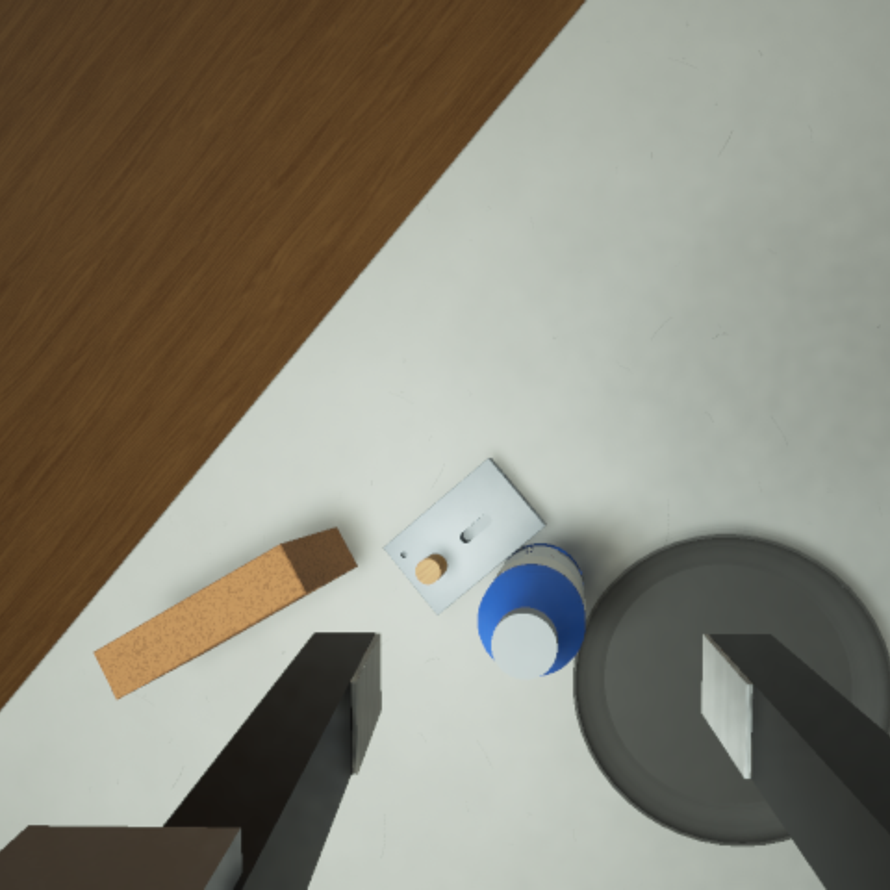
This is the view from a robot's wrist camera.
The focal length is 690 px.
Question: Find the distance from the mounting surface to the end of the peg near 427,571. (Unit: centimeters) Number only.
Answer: 2.4

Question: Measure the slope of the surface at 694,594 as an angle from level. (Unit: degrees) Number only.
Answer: 0

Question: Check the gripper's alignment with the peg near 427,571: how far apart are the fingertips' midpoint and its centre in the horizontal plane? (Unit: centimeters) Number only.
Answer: 8.8

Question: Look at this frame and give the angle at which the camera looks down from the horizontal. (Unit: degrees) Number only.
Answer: 79

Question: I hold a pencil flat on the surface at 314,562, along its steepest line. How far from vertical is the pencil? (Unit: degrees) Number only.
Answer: 0

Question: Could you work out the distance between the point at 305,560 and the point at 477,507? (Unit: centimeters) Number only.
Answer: 11.5

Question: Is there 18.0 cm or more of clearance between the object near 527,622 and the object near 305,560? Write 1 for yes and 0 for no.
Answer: 0

